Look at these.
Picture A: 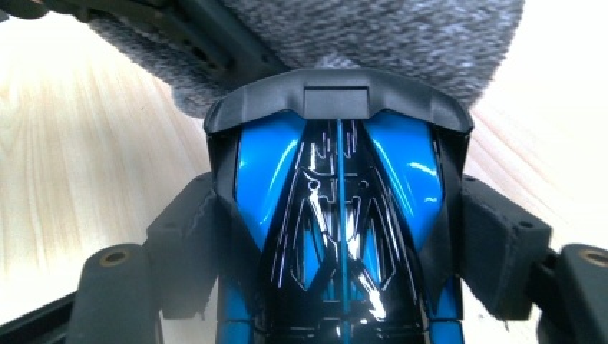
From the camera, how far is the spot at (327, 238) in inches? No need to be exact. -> 3 in
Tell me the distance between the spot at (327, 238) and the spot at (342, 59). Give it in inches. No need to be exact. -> 2 in
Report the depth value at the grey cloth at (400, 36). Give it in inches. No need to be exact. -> 4 in
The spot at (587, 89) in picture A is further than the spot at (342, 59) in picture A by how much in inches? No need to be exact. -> 4 in
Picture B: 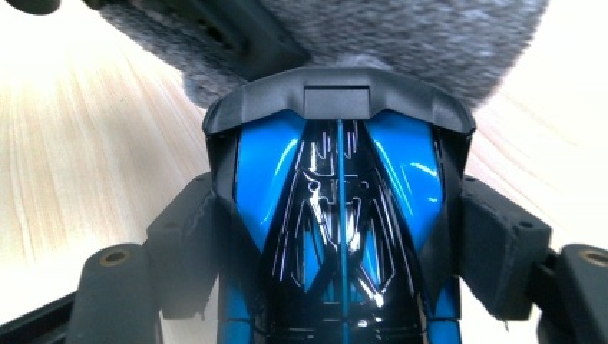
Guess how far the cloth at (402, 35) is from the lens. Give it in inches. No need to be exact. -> 4 in
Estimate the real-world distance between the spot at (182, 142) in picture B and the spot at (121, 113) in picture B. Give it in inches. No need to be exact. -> 3 in
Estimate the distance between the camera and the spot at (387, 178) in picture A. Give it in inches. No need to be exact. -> 3 in
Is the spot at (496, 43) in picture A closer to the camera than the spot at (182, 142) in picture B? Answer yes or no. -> yes
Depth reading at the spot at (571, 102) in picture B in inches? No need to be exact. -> 8 in
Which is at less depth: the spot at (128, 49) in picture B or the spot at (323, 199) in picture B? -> the spot at (323, 199) in picture B
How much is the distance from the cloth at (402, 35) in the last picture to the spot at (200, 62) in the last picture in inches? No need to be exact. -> 3 in
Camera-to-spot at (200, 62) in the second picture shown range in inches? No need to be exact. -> 4 in
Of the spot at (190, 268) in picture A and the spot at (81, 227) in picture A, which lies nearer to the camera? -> the spot at (190, 268) in picture A
